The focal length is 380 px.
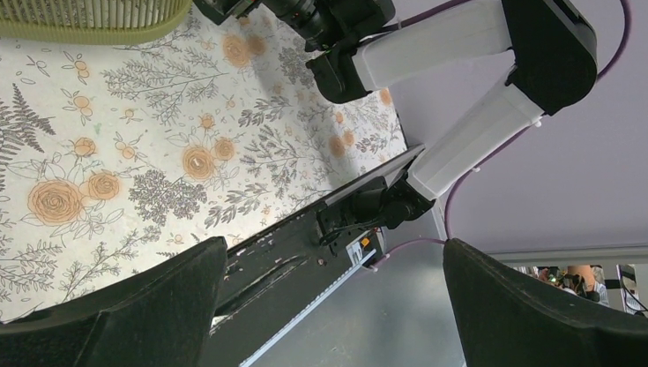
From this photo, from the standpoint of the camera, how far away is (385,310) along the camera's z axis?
0.662 metres

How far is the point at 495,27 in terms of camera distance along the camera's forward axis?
0.371 m

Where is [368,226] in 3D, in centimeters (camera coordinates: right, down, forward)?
(7.3, 6.9, 60.8)

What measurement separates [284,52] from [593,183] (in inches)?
24.59

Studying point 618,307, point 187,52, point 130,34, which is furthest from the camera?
point 618,307

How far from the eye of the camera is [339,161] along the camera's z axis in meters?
0.648

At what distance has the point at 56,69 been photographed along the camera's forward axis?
0.363 metres

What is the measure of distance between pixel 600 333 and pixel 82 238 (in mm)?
398

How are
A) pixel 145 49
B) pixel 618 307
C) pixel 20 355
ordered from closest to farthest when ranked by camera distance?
pixel 20 355
pixel 145 49
pixel 618 307

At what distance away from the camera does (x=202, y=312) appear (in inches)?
4.93

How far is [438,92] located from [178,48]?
0.558 m

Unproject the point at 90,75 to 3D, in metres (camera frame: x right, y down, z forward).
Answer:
(-0.229, -0.106, 0.383)

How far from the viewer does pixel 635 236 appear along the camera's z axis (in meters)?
0.691

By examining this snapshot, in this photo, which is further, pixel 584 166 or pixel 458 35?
pixel 584 166

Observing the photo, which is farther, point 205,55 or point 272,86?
point 272,86

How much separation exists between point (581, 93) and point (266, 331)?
43.8 cm

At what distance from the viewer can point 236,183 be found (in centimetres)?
48.5

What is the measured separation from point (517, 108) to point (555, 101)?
0.037m

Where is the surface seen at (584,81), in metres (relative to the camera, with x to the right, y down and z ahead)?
(0.248, -0.097, 0.351)

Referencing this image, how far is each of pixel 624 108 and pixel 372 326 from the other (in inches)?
22.88

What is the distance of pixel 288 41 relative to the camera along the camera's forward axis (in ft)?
1.984

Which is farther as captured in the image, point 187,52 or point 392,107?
point 392,107

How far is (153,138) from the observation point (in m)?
0.418
